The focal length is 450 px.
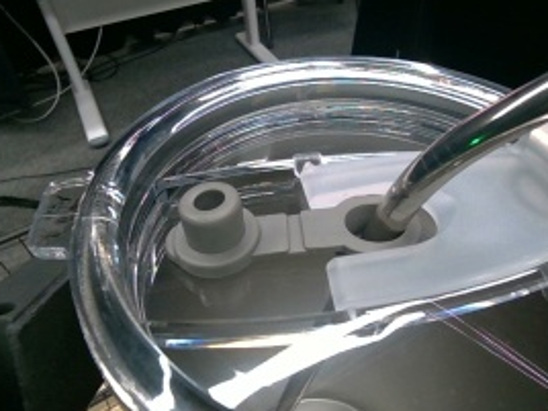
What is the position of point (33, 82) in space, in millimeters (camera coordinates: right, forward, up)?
(-962, 1865, 494)

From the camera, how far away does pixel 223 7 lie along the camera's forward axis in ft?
7.162

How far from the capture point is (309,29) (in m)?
2.157

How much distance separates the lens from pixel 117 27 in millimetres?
2026

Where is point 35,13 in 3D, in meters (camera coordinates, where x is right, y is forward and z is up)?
(-0.849, 1.660, 0.689)

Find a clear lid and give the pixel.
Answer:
[185,148]

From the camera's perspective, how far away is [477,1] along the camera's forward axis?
76.2cm

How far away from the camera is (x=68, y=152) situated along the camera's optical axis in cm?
159.9

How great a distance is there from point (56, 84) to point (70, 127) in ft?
0.937

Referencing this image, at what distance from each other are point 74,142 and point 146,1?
61.3cm

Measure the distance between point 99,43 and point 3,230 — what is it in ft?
3.212

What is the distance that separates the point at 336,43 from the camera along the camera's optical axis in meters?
2.040

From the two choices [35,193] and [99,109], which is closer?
[35,193]

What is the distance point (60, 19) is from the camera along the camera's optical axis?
1655mm

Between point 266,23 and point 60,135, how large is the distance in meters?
1.044

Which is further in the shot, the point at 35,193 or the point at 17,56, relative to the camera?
the point at 17,56

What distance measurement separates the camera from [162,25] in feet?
6.978
